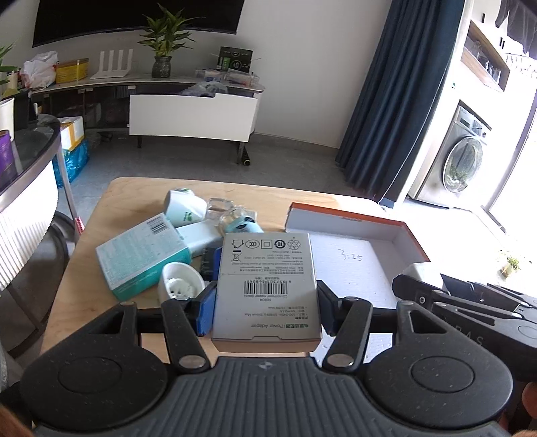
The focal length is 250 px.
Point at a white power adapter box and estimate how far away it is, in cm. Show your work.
Location: (267, 285)
Edge pixels: (217, 287), (316, 287)
Size in the image = 316 - 217 = 99 px
Actual size ≈ 5.1 cm
Depth = focal length · actual size / size in the image = 250 · 5.1 / 99 = 12.9 cm
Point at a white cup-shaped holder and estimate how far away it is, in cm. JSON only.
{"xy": [181, 282], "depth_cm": 21.8}
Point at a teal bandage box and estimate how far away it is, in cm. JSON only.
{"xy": [133, 258], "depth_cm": 24.2}
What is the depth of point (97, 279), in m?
0.250
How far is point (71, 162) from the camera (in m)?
0.906
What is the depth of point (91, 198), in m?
0.888
